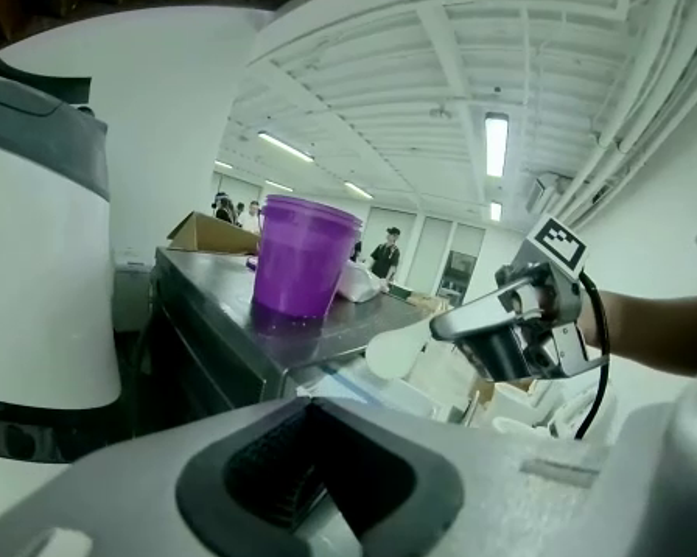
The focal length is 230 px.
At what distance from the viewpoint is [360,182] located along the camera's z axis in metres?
4.623

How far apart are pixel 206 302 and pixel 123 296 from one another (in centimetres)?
86.6

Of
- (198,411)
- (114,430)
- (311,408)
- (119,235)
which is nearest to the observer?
(311,408)

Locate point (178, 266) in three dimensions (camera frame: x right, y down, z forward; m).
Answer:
(-0.324, -0.024, 0.376)

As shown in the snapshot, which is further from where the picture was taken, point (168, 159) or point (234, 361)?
point (168, 159)

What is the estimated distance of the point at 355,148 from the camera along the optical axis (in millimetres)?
3442

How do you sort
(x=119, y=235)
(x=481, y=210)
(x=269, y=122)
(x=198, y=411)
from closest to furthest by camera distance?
(x=198, y=411)
(x=119, y=235)
(x=269, y=122)
(x=481, y=210)

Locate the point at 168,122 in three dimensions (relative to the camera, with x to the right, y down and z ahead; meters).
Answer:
(-1.004, -0.935, 0.970)

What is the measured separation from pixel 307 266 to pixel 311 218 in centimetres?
6.8

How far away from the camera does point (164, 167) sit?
1.060 metres

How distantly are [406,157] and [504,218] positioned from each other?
2390 millimetres

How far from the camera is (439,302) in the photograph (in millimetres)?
4921

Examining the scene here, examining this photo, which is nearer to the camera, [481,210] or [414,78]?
[414,78]

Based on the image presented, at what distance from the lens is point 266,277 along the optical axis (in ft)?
1.099

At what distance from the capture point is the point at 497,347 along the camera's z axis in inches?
8.59

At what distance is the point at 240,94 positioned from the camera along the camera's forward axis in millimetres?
2398

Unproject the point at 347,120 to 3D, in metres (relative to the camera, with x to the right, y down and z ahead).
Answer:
(0.051, -2.157, 2.887)

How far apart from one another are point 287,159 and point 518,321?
471.7 cm

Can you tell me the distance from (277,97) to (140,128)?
2.190 meters

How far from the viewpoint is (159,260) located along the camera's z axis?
17.43 inches

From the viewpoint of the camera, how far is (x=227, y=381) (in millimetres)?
256

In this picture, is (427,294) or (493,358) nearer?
(493,358)

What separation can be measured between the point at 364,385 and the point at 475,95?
2.550 m
